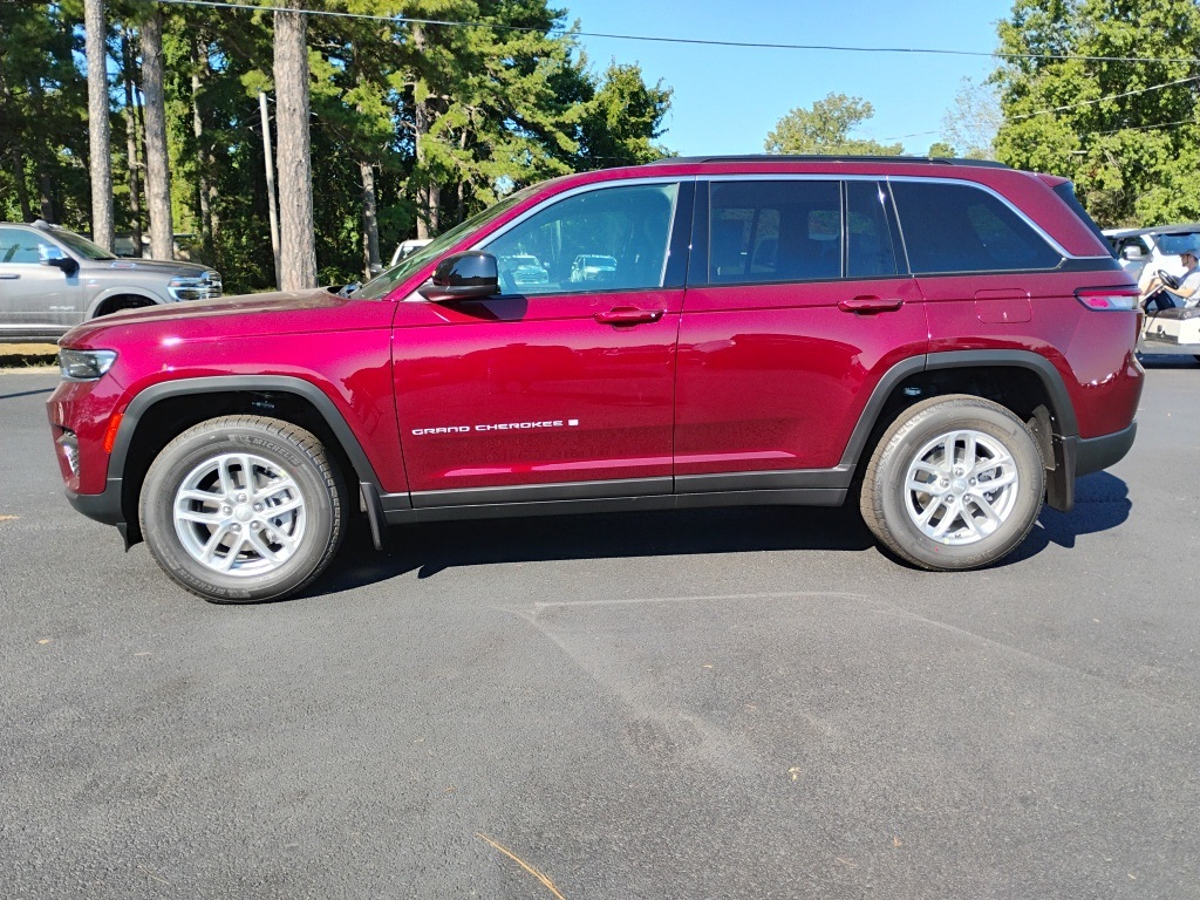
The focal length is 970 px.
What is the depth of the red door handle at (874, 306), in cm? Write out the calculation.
Opposite edges: (837, 305), (902, 305)
True span ≈ 26.3 cm
Span in pixels = 902 − 837 = 65 px
Distance from the camera = focal length × true span / span in pixels = 970 × 26.3 / 65 = 392.5 cm
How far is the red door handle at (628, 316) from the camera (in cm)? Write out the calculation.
Opposite edges: (594, 316), (661, 316)
True span ≈ 26.6 cm
Span in pixels = 661 − 594 = 67 px
Distance from the camera = focal length × true span / span in pixels = 970 × 26.6 / 67 = 385.1 cm
